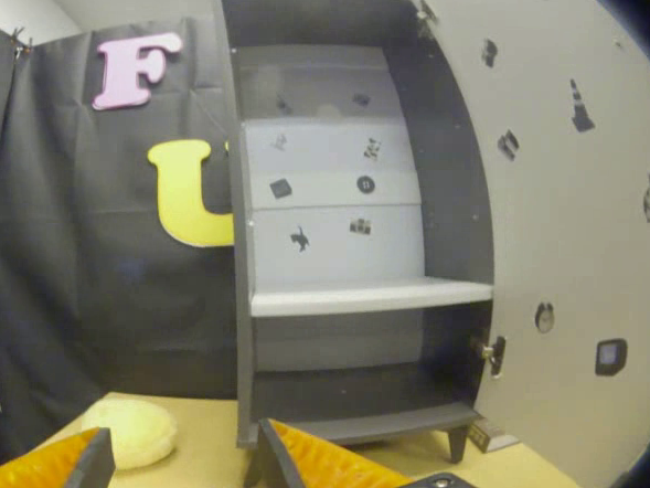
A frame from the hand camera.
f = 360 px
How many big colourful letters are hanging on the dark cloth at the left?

There are two letters on the cloth.

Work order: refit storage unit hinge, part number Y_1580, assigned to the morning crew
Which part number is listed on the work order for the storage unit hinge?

Y_1580

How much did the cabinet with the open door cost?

The photo can't tell us what the cabinet cost.

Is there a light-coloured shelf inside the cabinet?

Yes, there is.

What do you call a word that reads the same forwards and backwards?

A palindrome

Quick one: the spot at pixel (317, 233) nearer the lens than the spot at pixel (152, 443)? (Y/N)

N

